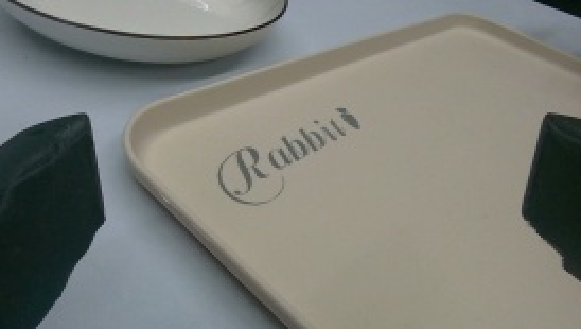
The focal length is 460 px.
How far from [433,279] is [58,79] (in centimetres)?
19.7

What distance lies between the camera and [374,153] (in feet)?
0.771

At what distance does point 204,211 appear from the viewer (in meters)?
0.177

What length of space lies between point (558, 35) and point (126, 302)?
1.713 ft

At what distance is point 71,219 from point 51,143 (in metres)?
0.013

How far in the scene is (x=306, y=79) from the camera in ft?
0.919

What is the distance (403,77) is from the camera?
316mm

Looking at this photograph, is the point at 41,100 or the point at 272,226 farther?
the point at 41,100

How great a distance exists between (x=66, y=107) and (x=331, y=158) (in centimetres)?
12.6

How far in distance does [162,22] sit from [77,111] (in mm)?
118

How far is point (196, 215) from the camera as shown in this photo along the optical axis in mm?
160

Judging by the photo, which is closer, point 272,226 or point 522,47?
point 272,226

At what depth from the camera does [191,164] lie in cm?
19.6

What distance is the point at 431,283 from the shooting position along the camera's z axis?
17.4 cm

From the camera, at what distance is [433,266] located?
0.182m

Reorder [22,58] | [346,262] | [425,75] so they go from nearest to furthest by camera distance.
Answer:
1. [346,262]
2. [22,58]
3. [425,75]

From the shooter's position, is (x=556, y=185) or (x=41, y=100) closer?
(x=556, y=185)

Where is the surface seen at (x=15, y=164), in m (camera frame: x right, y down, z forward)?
(-0.040, 0.000, 0.066)

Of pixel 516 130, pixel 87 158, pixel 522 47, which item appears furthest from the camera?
pixel 522 47

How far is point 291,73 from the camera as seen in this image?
27.0 cm

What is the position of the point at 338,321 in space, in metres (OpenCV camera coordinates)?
(0.015, 0.051, 0.151)

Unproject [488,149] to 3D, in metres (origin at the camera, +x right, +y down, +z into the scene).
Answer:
(0.113, -0.009, 0.264)
